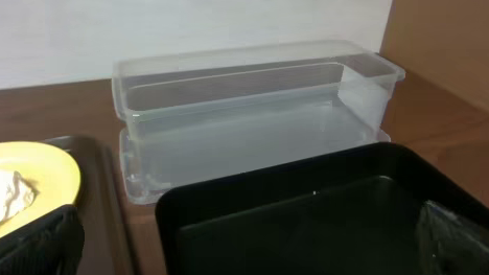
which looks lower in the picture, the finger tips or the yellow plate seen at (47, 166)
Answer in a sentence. The finger tips are lower in the picture.
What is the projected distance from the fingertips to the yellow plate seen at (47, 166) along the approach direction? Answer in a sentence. Projected onto the approach axis, the distance from the fingertips to the yellow plate comes to 9.3 in.
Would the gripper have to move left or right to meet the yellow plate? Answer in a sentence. To grasp the yellow plate, the jaws have to slide left.
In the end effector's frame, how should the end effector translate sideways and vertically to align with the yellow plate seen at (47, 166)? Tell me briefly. Shift 8.5 in left and 5.5 in down.
